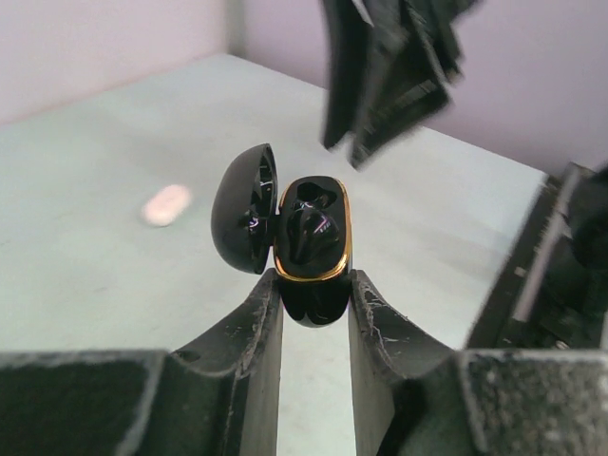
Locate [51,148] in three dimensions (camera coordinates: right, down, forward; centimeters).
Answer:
(-35.6, -11.2, 59.4)

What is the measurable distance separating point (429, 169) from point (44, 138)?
570 millimetres

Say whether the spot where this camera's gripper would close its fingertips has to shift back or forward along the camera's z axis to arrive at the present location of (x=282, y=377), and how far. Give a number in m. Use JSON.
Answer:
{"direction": "forward", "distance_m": 0.204}

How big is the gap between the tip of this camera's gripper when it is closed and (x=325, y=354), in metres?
0.24

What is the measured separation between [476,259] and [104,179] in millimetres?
482

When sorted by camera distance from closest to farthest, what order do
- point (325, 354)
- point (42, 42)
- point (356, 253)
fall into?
point (325, 354) → point (356, 253) → point (42, 42)

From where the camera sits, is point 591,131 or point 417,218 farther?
point 591,131

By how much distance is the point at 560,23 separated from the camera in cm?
55.3

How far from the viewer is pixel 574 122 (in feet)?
1.99

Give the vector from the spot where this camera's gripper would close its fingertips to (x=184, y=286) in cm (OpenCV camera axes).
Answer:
(-12.7, 4.1, 27.3)

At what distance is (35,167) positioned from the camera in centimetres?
55.9

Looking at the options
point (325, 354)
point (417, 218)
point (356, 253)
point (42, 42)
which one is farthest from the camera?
point (42, 42)

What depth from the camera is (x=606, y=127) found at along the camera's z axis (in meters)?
0.58

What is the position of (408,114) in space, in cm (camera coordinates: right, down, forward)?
(7.2, -7.8, 27.6)

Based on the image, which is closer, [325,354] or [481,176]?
[325,354]

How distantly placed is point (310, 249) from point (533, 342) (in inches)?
14.16

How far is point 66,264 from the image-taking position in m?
0.44

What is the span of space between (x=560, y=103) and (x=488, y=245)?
11.61 inches

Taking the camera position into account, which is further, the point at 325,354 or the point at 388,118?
the point at 325,354

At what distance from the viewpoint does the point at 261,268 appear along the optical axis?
0.12 metres

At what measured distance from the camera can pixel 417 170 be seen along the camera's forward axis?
60.5 cm

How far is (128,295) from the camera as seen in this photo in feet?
1.35

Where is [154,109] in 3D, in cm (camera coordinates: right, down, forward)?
(-25.0, -19.8, 69.7)

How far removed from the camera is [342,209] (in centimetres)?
12.9

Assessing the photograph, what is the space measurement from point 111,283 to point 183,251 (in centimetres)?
7.8

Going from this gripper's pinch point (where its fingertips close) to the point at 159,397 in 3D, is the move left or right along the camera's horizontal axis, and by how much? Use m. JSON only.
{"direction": "left", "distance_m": 0.020}

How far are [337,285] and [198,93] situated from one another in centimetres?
71.5
